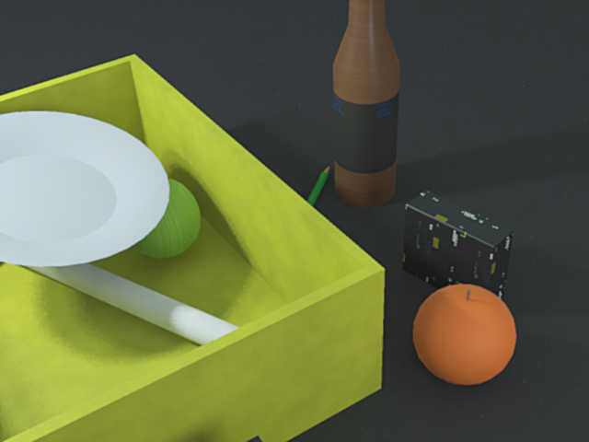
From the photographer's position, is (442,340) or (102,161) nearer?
(442,340)

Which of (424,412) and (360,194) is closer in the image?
(424,412)

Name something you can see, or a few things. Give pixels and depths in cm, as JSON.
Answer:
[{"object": "box", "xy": [455, 245], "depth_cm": 69.1}]

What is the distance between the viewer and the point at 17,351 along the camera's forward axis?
69.2 cm

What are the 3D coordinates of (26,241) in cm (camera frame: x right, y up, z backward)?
(-21.2, -1.6, -67.5)

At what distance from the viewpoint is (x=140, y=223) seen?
2.302 feet

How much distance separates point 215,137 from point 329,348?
0.226 metres

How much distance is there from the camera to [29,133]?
0.767 m

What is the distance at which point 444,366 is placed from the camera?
0.616m

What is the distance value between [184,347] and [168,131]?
229mm

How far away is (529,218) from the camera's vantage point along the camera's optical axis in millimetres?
805

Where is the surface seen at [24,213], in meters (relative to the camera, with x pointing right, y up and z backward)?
(-0.222, 0.006, -0.700)

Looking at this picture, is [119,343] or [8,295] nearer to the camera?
[119,343]

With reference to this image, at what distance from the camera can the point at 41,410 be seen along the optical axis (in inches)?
25.28

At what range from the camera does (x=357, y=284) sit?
22.35 inches

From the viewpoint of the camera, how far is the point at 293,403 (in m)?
0.595

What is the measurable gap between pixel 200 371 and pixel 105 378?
0.560 ft
